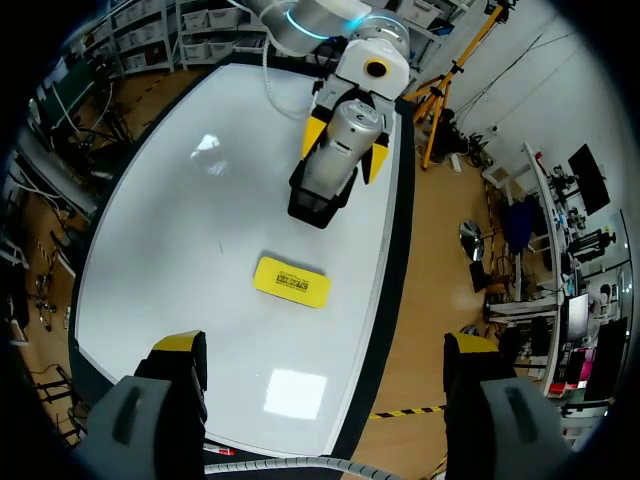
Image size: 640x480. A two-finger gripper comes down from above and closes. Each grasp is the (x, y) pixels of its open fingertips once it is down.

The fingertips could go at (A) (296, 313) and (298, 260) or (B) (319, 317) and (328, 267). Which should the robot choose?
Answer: A

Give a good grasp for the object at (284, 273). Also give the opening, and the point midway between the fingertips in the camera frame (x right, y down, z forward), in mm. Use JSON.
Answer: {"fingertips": [[284, 306], [297, 263]], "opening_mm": 70, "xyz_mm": [-52, 60, 313]}

